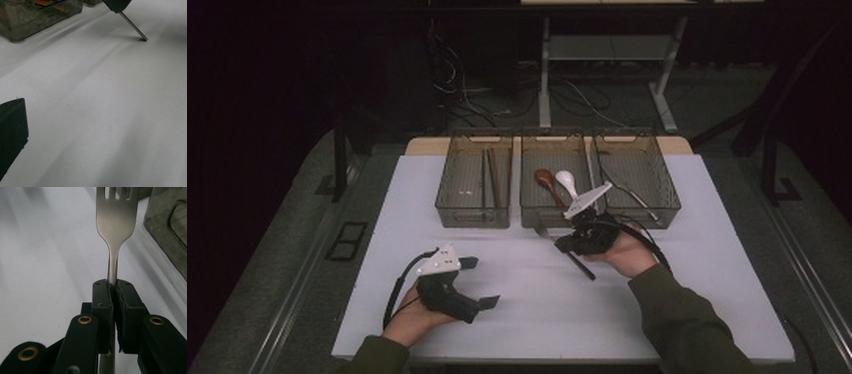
(1) The fork located at (115,219) is how far from the camera, in cm?
Solution: 8.8 cm.
(2) From where the camera sits, does pixel (2,334) lie nearer than pixel (76,209)? Reply YES or NO.
Solution: YES.
(3) How far into the scene is pixel (119,206), counting from the camera, in cm?
Solution: 8.6 cm.
(4) Check: pixel (38,224) nearer than 10 cm to camera? Reply YES or NO.
Solution: NO.
(5) Out of pixel (159,324) and pixel (77,303), which is closer in?
Solution: Pixel (159,324).
